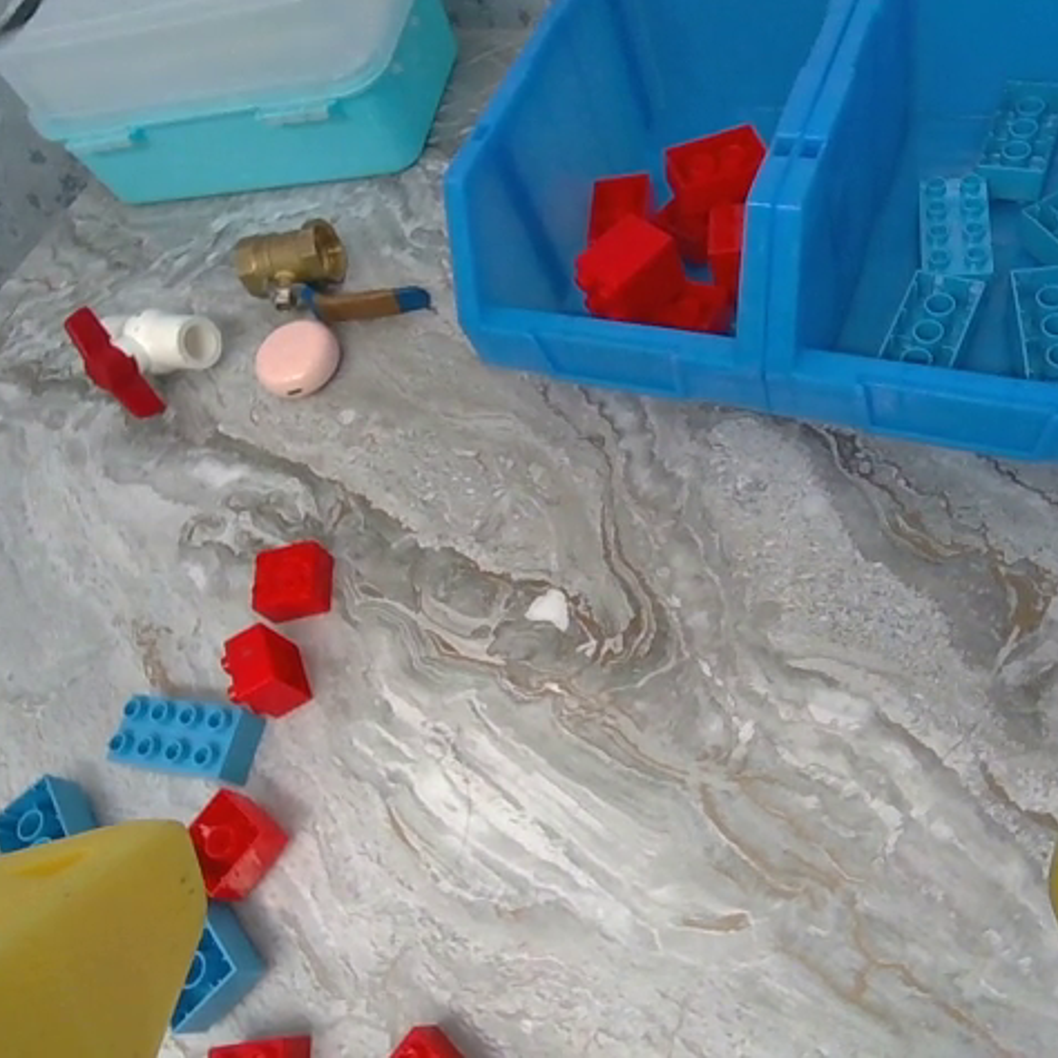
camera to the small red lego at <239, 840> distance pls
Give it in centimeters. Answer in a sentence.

The small red lego at <239, 840> appears at a camera distance of 35.5 centimeters.

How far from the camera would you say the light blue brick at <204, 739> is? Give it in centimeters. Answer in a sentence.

From the viewpoint of this photo, the light blue brick at <204, 739> is 38.7 centimeters away.

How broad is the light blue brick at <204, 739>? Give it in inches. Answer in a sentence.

The width across the light blue brick at <204, 739> works out to 1.2 inches.

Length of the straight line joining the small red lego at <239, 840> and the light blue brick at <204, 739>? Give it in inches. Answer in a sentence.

As the crow flies, the small red lego at <239, 840> to the light blue brick at <204, 739> is 2.2 inches.

